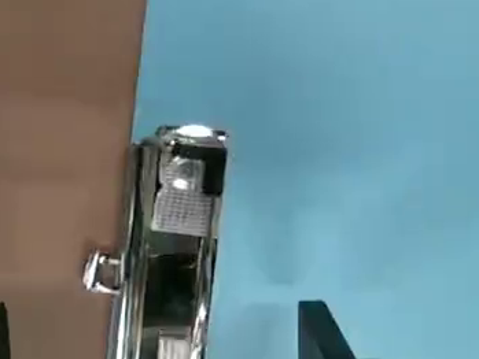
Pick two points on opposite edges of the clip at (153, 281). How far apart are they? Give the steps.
Physical size ≈ 3.9 cm
Endpoints: (84, 273), (212, 288)
Size in the image = √((212 − 84)² + (288 − 273)²) = 129 px
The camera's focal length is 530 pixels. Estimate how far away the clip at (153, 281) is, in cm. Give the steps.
Depth = focal length × physical size / size in the image = 530 × 3.9 / 129 = 16.0 cm
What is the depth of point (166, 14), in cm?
15.4
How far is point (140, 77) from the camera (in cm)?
15.6
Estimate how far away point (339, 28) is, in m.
0.155
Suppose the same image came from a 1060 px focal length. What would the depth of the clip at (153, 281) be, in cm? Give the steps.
Depth = focal length × physical size / size in the image = 1060 × 3.9 / 129 = 32.0 cm
